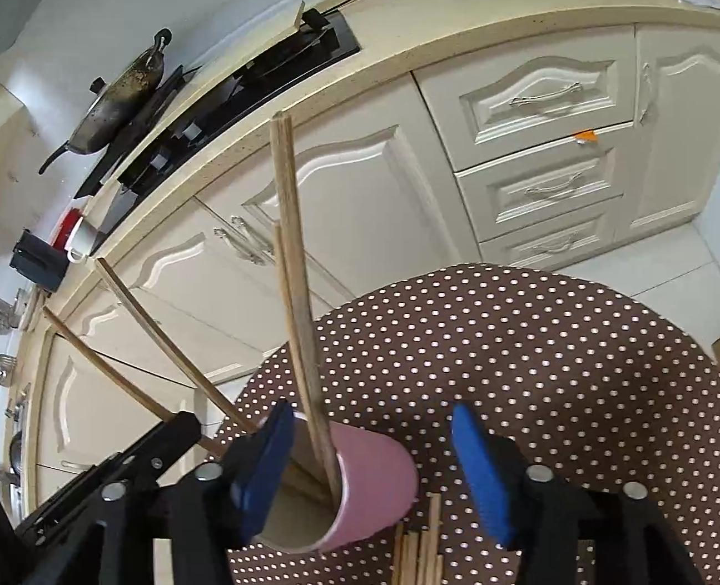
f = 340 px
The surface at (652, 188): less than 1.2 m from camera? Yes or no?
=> yes
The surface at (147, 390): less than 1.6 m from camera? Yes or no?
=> yes
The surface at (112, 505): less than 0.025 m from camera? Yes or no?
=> no
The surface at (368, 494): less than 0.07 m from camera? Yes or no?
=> no
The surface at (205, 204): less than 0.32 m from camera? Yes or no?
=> no
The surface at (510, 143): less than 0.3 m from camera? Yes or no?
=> no
